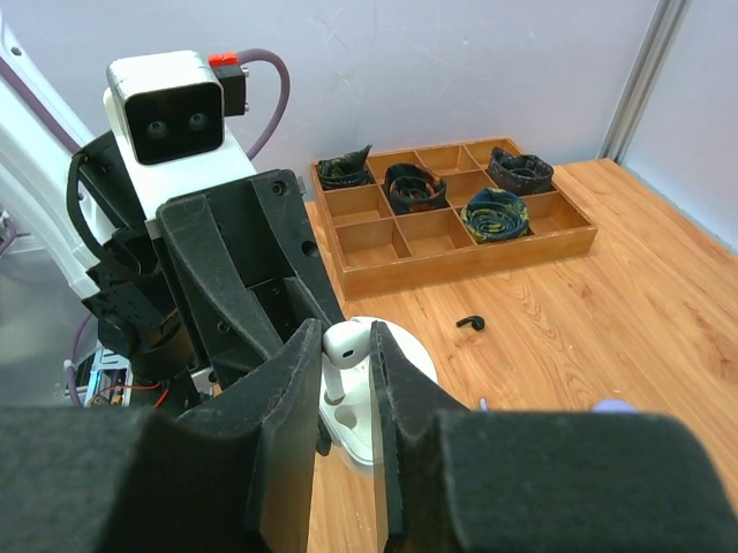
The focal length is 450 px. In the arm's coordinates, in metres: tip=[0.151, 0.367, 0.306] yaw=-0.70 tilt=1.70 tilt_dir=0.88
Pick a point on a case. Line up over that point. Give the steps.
Case: pixel (356, 433)
Spot straight below the gripper: (346, 363)
Offset right in the image ≈ 0.004 m
Offset up in the image ≈ -0.022 m
Image right, in the arm's axes = (cos(yaw), sin(yaw)) = (cos(-0.70), sin(-0.70)) = (0.765, -0.644)
Image up, in the arm's axes = (-sin(yaw), cos(yaw)) = (0.644, 0.765)
Move = offset right × image right + offset up × image up = 0.004 × (0.765, -0.644) + (-0.022) × (0.644, 0.765) = (-0.011, -0.019) m
Target = tip + move = (0.151, 0.367) + (-0.011, -0.019) = (0.140, 0.348) m
Length of the move = √((-0.011)² + (-0.019)²) = 0.022 m
Lined up before moving (within 0.02 m)? 0.022 ≥ 0.02, so no
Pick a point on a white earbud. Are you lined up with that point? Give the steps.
White earbud: pixel (348, 343)
Spot straight below the gripper: (346, 363)
Offset right in the image ≈ 0.002 m
Offset up in the image ≈ -0.007 m, after correcting for the viewing angle (in raw pixels, the point is above the landing spot)
Image right, in the arm's axes = (cos(yaw), sin(yaw)) = (cos(-0.70), sin(-0.70)) = (0.765, -0.644)
Image up, in the arm's axes = (-sin(yaw), cos(yaw)) = (0.644, 0.765)
Move = offset right × image right + offset up × image up = 0.002 × (0.765, -0.644) + (-0.007) × (0.644, 0.765) = (-0.003, -0.007) m
Target = tip + move = (0.151, 0.367) + (-0.003, -0.007) = (0.148, 0.360) m
Length of the move = √((-0.003)² + (-0.007)²) = 0.008 m
Lined up (within 0.02 m)? 0.008 < 0.02, so yes
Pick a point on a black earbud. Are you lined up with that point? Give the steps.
Black earbud: pixel (474, 323)
Spot straight below the gripper: (346, 363)
Offset right in the image ≈ 0.138 m
Offset up in the image ≈ 0.256 m
Image right, in the arm's axes = (cos(yaw), sin(yaw)) = (cos(-0.70), sin(-0.70)) = (0.765, -0.644)
Image up, in the arm's axes = (-sin(yaw), cos(yaw)) = (0.644, 0.765)
Move = offset right × image right + offset up × image up = 0.138 × (0.765, -0.644) + 0.256 × (0.644, 0.765) = (0.270, 0.107) m
Target = tip + move = (0.151, 0.367) + (0.270, 0.107) = (0.421, 0.474) m
Length of the move = √(0.270² + 0.107²) = 0.290 m
Lined up (within 0.02 m)? 0.290 ≥ 0.02, so no
